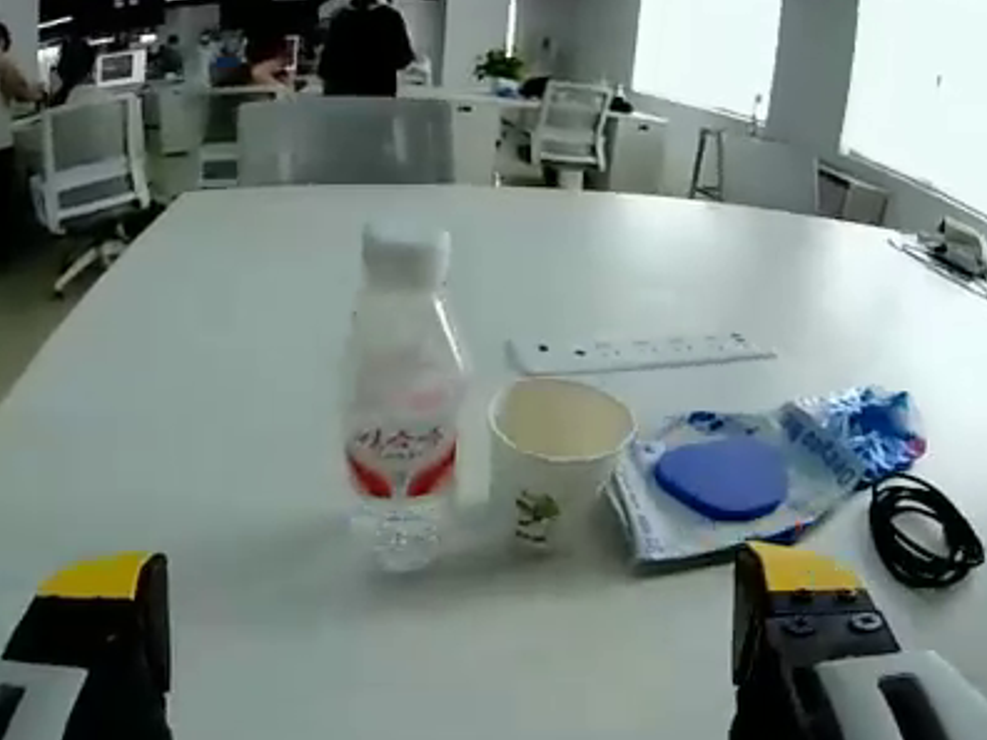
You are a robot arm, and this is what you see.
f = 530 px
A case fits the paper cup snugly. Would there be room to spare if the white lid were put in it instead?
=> yes
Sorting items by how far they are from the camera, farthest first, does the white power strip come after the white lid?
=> no
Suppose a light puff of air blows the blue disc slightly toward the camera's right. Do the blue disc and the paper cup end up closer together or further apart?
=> further apart
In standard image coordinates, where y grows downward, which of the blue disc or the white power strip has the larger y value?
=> the blue disc
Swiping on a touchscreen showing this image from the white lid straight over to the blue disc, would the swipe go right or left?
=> right
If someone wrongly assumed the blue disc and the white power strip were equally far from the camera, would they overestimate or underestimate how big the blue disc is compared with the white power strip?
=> overestimate
